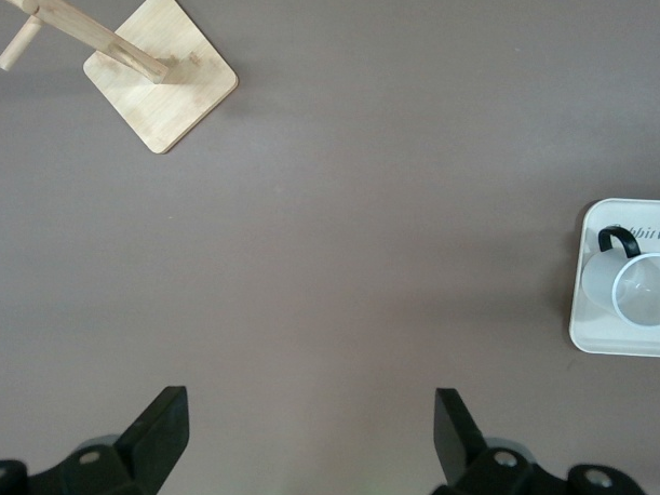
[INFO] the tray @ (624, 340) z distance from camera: 58.9 centimetres
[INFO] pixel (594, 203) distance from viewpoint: 57.2 centimetres
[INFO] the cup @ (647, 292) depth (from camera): 57.5 centimetres
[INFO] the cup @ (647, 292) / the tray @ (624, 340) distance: 7.6 centimetres
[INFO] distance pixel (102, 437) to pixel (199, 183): 42.3 centimetres
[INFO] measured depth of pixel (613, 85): 55.1 centimetres
